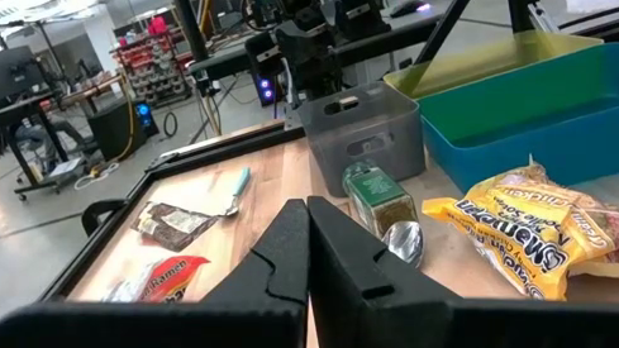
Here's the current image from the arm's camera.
How far does the snack packet seen at 547,233 sit from the gripper fingertips, in centimeters? Just the number.
Answer: 24.0
